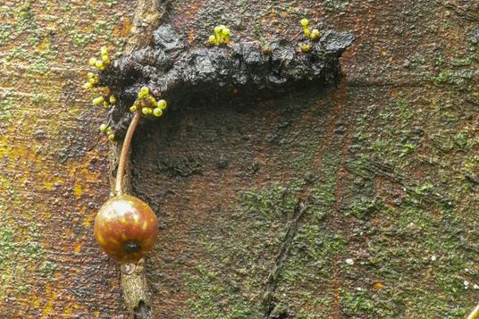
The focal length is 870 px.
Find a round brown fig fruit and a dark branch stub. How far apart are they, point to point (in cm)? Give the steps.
Round brown fig fruit: at (125, 229), depth ≈ 37.7 cm
Dark branch stub: at (222, 70), depth ≈ 40.4 cm
Difference in the image plane ≈ 8.3 cm
Depth difference = 40.4 − 37.7 = 2.7 cm
Total distance = √(difference in the image plane² + depth difference²) = √(8.3² + 2.7²) = 8.7 cm
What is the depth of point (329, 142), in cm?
41.1
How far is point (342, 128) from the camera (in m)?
0.41
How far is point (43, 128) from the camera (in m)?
0.43
